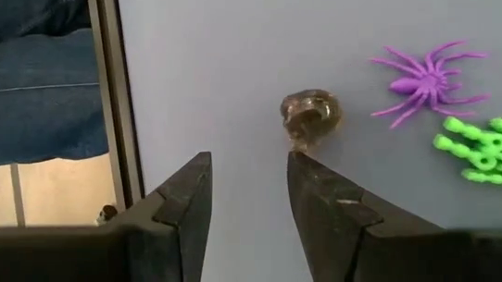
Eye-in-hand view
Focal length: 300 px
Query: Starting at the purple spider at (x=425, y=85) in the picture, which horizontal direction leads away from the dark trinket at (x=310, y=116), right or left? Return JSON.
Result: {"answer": "right"}
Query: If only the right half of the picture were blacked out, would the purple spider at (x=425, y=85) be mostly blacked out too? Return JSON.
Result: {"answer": "yes"}
